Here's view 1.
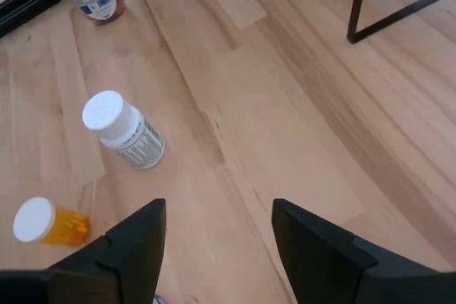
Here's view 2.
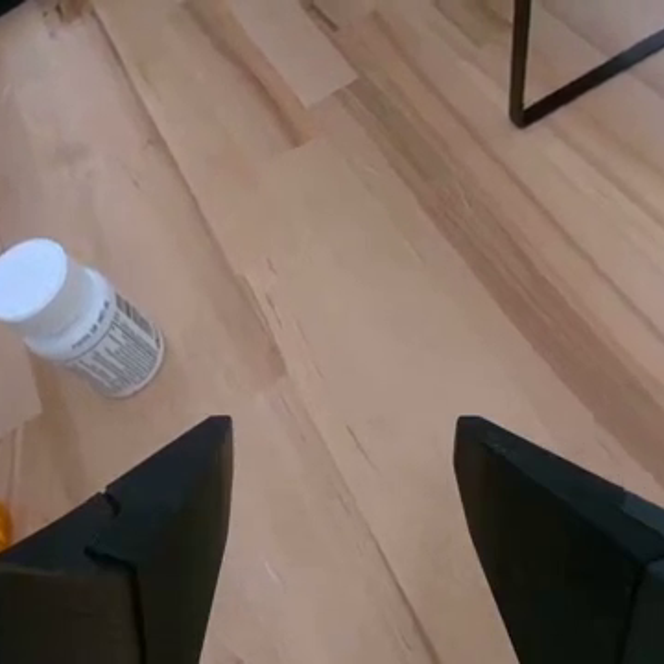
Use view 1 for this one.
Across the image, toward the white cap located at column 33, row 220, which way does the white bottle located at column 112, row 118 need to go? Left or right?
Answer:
left
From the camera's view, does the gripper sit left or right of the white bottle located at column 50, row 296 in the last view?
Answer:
right
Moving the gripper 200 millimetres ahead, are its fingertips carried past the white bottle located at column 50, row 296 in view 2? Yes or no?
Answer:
Yes
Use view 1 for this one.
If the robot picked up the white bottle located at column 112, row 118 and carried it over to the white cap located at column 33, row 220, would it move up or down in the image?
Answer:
down
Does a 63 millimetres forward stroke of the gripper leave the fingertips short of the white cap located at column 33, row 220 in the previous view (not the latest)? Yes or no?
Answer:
Yes
